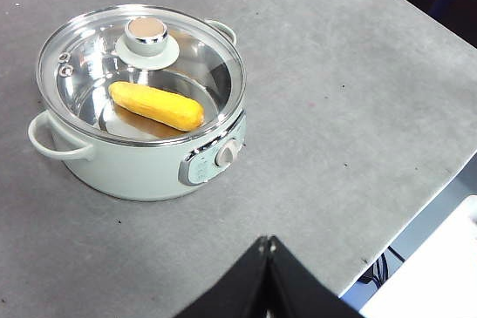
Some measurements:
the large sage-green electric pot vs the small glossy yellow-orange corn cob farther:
The small glossy yellow-orange corn cob
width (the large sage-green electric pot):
23.2cm
